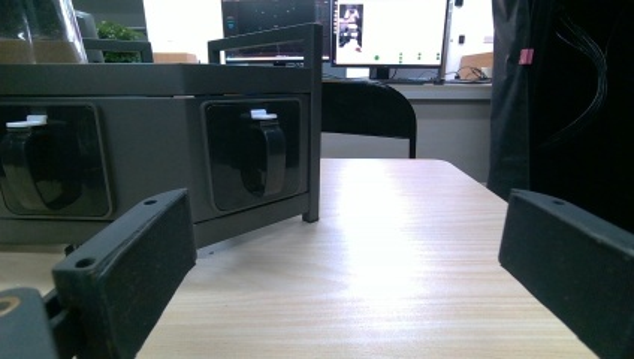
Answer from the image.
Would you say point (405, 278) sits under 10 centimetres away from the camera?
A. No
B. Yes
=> A
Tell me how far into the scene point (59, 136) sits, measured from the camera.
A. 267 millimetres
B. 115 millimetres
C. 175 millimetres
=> C
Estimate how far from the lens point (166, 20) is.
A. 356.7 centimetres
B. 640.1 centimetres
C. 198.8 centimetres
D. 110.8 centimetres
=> A
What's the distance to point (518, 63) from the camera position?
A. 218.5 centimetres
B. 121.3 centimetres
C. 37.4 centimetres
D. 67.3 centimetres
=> B
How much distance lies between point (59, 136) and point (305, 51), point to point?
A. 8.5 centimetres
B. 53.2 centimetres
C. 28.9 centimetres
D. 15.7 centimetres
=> D
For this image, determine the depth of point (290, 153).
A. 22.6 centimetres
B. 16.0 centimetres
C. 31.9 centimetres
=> A
